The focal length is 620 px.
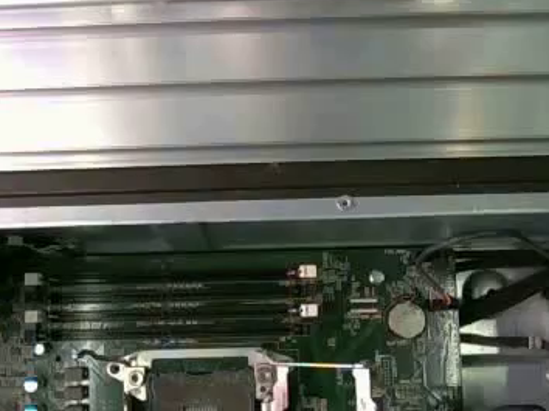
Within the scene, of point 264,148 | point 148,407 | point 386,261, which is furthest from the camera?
point 264,148

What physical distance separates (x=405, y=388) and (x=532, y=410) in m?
0.08

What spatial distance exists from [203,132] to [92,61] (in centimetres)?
8.5

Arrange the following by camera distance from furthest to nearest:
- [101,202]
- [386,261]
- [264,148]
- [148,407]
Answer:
[264,148]
[386,261]
[148,407]
[101,202]

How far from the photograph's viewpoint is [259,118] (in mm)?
385

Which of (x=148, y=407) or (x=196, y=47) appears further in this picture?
(x=196, y=47)

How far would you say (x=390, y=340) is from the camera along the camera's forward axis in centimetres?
33.6

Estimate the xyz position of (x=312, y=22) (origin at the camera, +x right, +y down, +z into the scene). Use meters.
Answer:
(0.023, -0.114, 0.401)

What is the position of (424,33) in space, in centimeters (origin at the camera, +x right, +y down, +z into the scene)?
(9.3, -10.6, 40.2)

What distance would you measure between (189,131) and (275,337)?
138 mm

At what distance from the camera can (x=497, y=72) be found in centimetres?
39.7

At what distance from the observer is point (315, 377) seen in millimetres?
330

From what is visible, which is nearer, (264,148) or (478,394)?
(478,394)

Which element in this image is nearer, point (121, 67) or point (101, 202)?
point (101, 202)

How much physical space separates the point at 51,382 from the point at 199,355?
83 millimetres

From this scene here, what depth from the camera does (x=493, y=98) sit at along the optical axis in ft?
1.29

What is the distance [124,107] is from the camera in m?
0.38

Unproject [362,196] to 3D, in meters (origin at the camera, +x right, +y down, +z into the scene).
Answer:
(0.028, -0.003, 0.198)

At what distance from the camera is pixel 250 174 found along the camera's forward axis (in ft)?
0.65

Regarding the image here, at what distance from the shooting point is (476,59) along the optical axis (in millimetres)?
399

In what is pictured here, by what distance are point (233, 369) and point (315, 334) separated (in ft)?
0.16

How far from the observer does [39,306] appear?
1.039ft

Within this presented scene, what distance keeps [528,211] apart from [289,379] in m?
0.17
